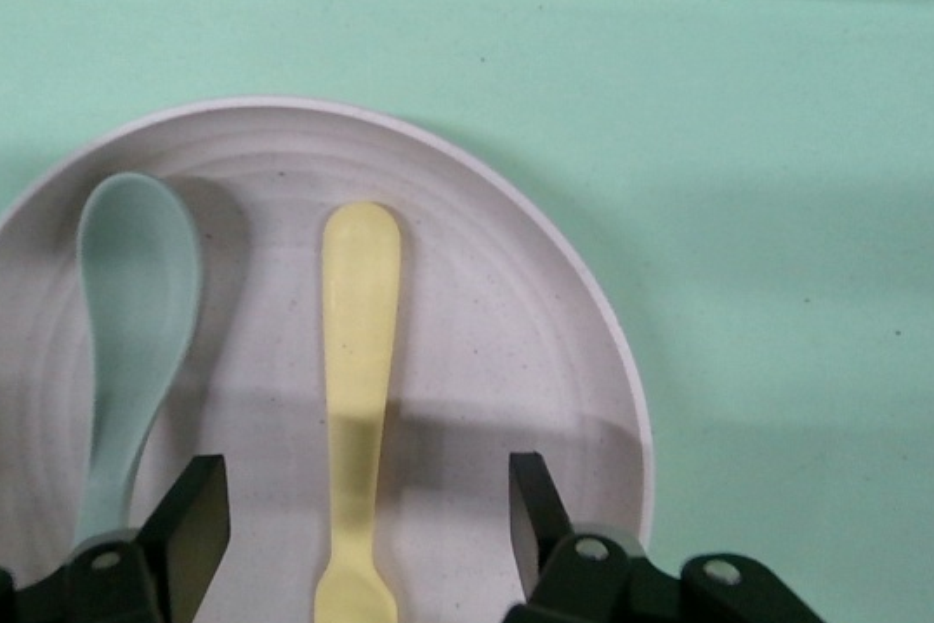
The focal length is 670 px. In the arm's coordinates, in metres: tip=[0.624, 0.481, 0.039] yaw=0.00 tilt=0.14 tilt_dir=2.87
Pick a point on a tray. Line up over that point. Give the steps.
Tray: at (733, 120)
Where the gripper would land: (386, 437)
Error right in the image ≈ 0.095 m
Error up in the image ≈ 0.088 m
Image right, in the arm's axes = (cos(yaw), sin(yaw)) = (cos(0.00), sin(0.00)) = (1.000, 0.000)
Image up, in the arm's axes = (-sin(yaw), cos(yaw)) = (0.000, 1.000)
Move = error right × image right + error up × image up = 0.095 × (1.000, 0.000) + 0.088 × (0.000, 1.000) = (0.095, 0.088) m
Target = tip + move = (0.624, 0.481) + (0.095, 0.088) = (0.719, 0.569) m
Length of the move = √(0.095² + 0.088²) = 0.129 m
Lined up before moving (within 0.02 m)? 0.129 ≥ 0.02, so no
